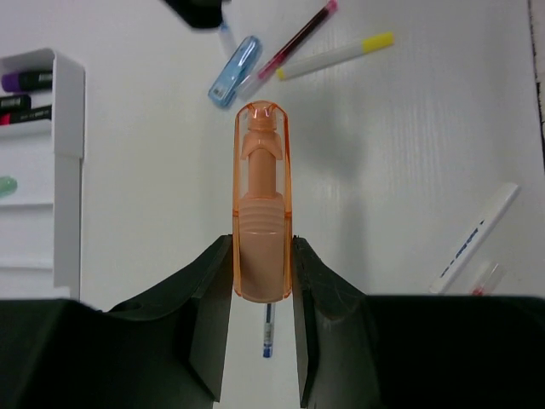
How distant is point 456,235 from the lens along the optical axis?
1.018ft

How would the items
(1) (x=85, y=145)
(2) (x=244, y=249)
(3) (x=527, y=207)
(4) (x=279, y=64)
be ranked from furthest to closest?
(1) (x=85, y=145) > (4) (x=279, y=64) > (3) (x=527, y=207) > (2) (x=244, y=249)

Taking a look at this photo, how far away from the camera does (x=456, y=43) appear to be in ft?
1.046

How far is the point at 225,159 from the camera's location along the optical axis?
38.1 cm

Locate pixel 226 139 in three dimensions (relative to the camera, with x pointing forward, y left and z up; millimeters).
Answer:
(382, 57, 75)

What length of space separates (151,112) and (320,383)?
414mm

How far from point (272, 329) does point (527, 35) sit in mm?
373

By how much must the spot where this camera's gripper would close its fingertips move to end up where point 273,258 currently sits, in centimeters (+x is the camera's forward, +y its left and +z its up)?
(-0.7, -0.6, -0.4)

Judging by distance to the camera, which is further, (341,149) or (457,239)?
(341,149)

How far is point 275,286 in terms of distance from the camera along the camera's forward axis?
14.4 cm

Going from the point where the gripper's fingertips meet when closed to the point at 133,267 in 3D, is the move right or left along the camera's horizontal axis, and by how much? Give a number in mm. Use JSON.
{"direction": "left", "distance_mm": 168}

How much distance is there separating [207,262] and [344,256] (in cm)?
24.6

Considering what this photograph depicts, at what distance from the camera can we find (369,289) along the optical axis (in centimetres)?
33.0

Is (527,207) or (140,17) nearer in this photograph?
(527,207)

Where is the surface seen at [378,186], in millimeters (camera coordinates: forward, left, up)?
(332, -102, 19)

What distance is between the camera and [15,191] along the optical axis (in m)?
0.465

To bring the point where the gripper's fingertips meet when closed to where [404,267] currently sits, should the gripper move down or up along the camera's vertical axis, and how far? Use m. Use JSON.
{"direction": "down", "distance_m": 0.042}

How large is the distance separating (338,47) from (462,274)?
25.9cm

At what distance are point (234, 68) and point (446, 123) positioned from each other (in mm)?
229

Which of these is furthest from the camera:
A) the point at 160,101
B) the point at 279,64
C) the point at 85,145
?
the point at 85,145

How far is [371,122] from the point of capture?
0.338 metres

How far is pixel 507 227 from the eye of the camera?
299 mm

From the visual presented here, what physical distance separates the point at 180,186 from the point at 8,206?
275mm

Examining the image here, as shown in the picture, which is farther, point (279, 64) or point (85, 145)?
point (85, 145)

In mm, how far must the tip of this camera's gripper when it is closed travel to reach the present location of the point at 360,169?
218

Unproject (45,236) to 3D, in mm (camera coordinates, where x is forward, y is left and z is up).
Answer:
(447, 311, -43)

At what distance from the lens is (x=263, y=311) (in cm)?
35.8
